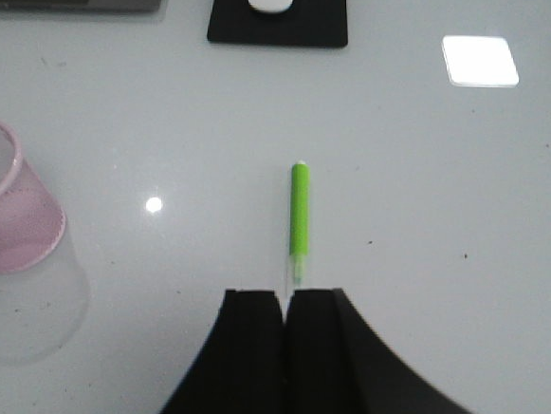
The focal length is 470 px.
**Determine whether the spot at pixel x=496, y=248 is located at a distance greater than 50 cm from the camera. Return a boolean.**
false

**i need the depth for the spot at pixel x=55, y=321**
Roughly 37.0 cm.

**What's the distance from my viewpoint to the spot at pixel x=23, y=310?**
Close to 37.4 cm.

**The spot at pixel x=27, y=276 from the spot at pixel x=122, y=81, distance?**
It's about 22.7 cm.

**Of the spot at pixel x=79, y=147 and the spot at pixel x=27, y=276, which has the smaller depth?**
Closer: the spot at pixel x=27, y=276

